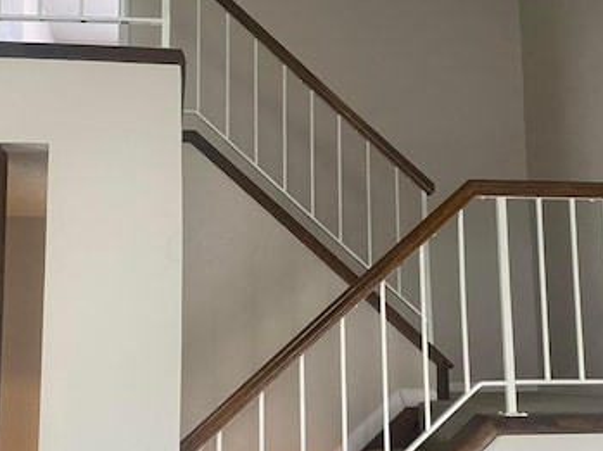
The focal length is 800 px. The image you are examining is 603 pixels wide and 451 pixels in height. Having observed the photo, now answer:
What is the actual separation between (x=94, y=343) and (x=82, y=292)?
16 cm

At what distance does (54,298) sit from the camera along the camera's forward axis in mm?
2439

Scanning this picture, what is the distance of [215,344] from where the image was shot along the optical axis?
3.75 metres

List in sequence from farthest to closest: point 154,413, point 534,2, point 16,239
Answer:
point 534,2 > point 16,239 > point 154,413

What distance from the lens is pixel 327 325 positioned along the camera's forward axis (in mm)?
2604

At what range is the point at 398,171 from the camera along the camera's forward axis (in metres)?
4.91

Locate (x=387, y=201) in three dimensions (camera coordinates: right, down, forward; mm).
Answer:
(533, -149, 4975)

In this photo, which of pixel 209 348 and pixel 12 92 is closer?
pixel 12 92

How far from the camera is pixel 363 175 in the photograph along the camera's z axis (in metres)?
4.99

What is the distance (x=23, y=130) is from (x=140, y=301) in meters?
0.66

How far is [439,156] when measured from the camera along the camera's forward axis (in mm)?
5127

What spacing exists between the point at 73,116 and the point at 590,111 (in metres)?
2.97

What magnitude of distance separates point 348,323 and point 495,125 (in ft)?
7.01

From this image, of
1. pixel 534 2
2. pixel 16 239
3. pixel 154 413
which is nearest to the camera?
pixel 154 413

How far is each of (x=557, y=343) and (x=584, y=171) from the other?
104 cm

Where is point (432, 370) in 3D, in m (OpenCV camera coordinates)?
(0.66, 0.73, 4.02)

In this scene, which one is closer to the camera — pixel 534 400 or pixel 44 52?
pixel 44 52

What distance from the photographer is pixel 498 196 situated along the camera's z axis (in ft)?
8.93

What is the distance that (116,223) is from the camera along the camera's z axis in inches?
98.4

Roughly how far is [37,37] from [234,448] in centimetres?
446

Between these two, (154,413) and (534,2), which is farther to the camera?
(534,2)

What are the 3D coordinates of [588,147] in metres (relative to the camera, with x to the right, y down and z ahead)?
(1.56, -0.42, 4.42)

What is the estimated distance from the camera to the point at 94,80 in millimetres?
2558
